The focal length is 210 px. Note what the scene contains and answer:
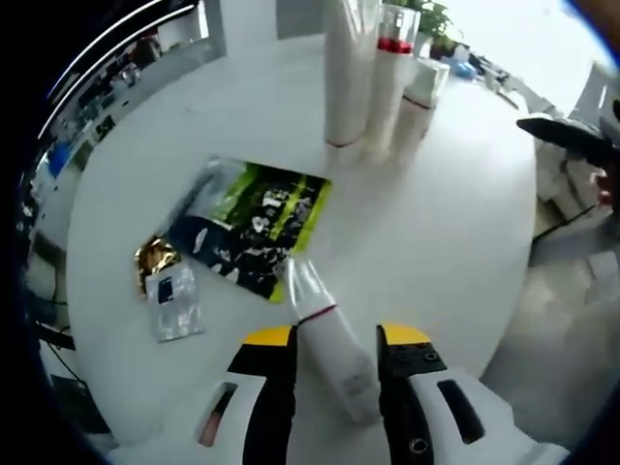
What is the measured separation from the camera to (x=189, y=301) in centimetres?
13.7

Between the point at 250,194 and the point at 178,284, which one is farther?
the point at 250,194

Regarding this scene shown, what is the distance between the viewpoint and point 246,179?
19.0cm

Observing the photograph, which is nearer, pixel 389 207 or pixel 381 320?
pixel 381 320

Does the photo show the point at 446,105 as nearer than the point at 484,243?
No

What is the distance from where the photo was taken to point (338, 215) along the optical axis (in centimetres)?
17.5

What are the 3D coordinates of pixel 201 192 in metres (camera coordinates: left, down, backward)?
(0.135, -0.049, -0.183)

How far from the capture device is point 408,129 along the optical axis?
6.12 inches

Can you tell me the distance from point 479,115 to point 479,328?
17.36 inches

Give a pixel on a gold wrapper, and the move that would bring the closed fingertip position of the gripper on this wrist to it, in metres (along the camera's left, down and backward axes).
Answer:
(155, 257), offset (0.172, -0.032, -0.026)

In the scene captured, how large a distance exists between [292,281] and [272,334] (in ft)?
0.13

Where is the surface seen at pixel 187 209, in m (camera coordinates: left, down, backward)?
(0.147, -0.030, -0.174)

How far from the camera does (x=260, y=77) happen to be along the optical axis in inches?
13.23

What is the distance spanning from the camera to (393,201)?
0.18 meters

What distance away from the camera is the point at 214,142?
0.22 m

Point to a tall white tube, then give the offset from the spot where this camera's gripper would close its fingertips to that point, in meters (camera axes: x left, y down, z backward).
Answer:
(346,77), offset (-0.014, -0.161, 0.014)

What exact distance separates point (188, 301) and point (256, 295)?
6.5 cm

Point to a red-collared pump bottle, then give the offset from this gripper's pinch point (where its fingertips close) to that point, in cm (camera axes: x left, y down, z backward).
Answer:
(387, 77), offset (-5.3, -19.0, -0.8)

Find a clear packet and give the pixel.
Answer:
(174, 302)

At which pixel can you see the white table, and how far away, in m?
[455,242], 0.166 m

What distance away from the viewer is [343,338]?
0.11 metres

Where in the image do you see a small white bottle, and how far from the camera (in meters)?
[329, 339], 0.109 meters

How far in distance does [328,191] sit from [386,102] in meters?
0.10
